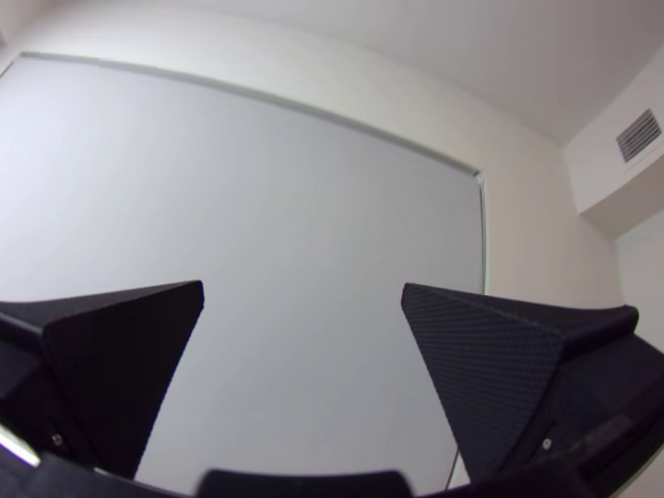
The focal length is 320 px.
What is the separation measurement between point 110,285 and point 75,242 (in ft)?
0.456

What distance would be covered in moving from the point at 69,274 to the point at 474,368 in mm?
733

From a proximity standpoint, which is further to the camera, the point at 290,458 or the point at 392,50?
the point at 392,50

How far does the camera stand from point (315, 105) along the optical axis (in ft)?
2.556

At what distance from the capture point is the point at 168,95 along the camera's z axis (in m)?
0.688

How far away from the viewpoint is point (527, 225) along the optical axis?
0.869 metres

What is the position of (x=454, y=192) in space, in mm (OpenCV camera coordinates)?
(342, -150, 828)

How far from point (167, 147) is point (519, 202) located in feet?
3.380

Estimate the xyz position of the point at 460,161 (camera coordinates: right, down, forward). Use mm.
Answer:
(387, -247, 862)

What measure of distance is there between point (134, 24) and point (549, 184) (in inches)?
63.36

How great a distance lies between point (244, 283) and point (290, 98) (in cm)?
49.8

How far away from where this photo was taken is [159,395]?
7.3 centimetres

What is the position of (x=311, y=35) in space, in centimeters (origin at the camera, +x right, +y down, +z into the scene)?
(-5.6, -69.9, 87.1)

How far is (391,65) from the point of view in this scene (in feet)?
3.016

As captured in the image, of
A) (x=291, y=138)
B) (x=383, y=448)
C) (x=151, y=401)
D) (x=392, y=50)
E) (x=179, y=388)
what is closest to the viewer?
(x=151, y=401)

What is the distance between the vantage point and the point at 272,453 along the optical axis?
20.83 inches

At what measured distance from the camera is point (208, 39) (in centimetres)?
76.1

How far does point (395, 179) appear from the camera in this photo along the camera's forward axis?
782mm

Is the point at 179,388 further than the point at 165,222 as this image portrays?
No

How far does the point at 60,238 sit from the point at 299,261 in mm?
552

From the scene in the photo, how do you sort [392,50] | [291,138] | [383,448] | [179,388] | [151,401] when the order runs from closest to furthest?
1. [151,401]
2. [179,388]
3. [383,448]
4. [291,138]
5. [392,50]

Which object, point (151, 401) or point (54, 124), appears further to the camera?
point (54, 124)

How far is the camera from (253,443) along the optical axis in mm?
526
